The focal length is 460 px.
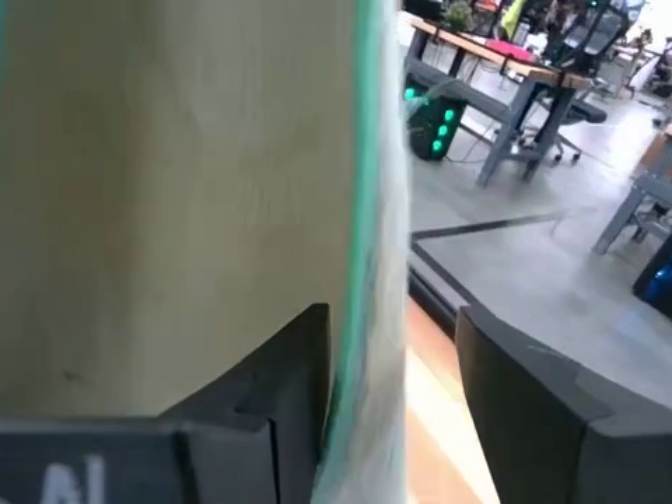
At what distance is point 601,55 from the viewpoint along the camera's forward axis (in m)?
3.43

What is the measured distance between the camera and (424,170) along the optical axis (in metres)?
3.46

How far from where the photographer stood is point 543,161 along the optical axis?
14.610 ft

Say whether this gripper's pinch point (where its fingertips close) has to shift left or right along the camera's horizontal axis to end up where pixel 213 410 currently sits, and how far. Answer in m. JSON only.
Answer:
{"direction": "left", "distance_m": 0.030}

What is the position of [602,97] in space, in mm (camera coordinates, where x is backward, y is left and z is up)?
(-4447, -2687, 1558)

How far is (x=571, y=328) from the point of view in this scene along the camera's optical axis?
2.16 m

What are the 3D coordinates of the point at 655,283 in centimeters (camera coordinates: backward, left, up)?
(-266.3, -194.2, -19.1)

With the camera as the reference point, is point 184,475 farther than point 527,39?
No

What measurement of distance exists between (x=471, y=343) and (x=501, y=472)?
0.081 ft

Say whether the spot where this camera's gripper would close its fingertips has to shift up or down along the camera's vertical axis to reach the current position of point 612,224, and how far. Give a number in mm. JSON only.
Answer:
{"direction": "up", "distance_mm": 230}

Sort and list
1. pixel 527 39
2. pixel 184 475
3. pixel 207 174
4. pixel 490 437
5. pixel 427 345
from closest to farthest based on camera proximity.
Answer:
pixel 184 475, pixel 490 437, pixel 207 174, pixel 427 345, pixel 527 39

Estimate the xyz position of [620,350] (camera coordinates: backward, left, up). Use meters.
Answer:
(-2.099, -1.359, -0.470)

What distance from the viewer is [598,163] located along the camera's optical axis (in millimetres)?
4914

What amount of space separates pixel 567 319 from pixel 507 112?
6.221 ft

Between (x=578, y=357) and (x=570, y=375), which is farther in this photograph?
(x=578, y=357)

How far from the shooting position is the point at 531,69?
2714mm

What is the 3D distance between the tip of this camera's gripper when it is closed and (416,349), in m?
0.37

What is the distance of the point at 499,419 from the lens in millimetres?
82

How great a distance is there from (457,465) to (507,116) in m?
3.56

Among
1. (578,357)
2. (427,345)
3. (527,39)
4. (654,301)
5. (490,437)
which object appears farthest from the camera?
(527,39)

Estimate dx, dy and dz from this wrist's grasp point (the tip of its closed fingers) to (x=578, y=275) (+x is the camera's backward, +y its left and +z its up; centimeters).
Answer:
(-253.1, -143.2, -11.8)

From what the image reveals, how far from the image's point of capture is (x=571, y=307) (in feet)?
7.61

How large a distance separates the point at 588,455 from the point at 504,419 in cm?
2.3

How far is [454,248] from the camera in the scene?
8.320 feet

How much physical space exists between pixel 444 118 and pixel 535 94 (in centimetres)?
69.9

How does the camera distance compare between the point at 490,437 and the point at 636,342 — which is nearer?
the point at 490,437

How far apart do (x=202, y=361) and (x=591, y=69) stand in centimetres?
414.3
